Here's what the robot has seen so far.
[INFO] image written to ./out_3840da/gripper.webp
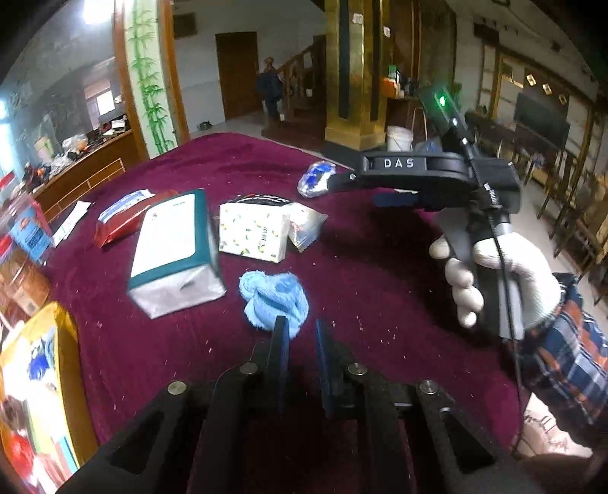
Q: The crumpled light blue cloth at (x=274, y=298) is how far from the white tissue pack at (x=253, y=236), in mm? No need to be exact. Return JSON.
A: {"estimate_mm": 106}
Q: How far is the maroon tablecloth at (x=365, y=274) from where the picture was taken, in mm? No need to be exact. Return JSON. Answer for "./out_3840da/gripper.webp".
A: {"estimate_mm": 233}
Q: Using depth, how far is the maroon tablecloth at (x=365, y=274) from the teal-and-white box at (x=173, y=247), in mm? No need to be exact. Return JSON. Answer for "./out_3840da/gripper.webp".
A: {"estimate_mm": 189}
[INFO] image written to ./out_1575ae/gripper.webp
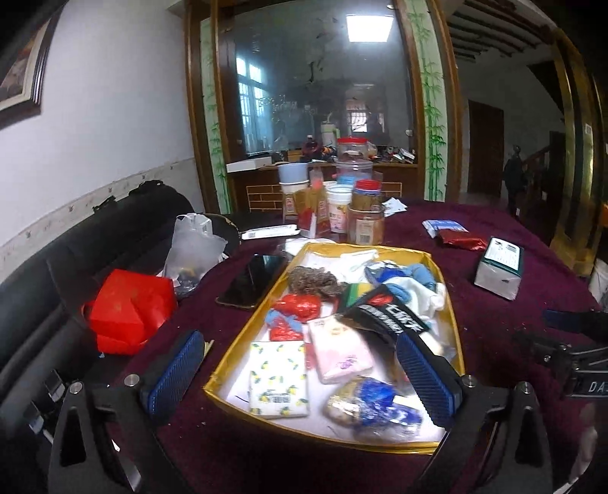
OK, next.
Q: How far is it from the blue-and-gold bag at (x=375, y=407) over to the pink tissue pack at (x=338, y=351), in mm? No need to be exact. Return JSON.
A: {"estimate_mm": 75}
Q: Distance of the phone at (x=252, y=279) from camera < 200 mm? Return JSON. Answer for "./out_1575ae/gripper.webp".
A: {"estimate": false}
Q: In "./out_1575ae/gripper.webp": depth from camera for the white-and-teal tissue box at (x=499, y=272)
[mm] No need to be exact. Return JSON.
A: {"estimate_mm": 276}
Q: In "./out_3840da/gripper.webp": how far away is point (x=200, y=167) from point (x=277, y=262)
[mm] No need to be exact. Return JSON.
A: {"estimate_mm": 363}
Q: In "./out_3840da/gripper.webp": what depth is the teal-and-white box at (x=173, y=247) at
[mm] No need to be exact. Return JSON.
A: {"estimate_mm": 191}
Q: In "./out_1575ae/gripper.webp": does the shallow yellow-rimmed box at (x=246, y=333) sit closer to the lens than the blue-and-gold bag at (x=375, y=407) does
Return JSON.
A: {"estimate": false}
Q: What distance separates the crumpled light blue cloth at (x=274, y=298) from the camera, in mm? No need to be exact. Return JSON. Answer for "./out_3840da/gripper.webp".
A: {"estimate_mm": 143}
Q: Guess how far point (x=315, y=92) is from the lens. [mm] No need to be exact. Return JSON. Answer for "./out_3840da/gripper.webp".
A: {"estimate_mm": 2686}
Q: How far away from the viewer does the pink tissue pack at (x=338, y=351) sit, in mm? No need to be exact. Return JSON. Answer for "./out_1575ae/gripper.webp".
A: {"estimate_mm": 223}
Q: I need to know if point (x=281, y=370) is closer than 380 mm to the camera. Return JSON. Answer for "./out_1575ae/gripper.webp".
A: {"estimate": true}
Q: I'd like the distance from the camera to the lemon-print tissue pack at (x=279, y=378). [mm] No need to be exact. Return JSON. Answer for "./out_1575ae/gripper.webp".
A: {"estimate_mm": 189}
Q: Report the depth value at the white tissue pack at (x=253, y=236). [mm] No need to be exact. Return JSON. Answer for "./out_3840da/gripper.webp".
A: {"estimate_mm": 232}
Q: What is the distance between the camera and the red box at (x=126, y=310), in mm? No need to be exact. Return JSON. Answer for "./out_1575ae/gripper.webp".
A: {"estimate_mm": 578}
